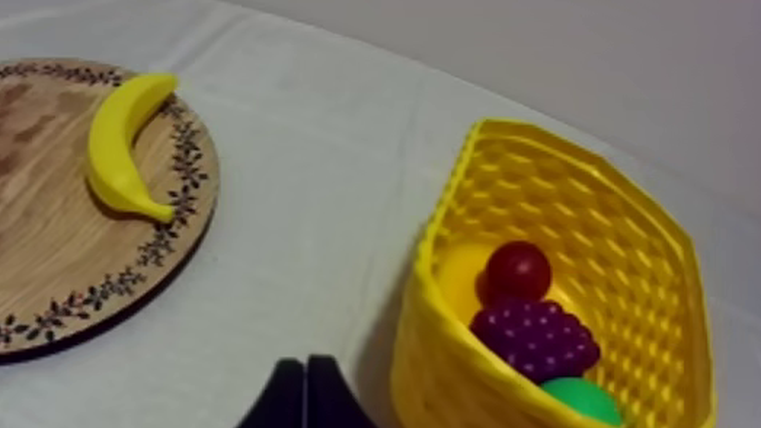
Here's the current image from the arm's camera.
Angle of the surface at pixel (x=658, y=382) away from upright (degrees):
17 degrees
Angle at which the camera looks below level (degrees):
40 degrees
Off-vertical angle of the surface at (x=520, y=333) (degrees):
81 degrees
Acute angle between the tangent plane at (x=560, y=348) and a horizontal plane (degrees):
22 degrees
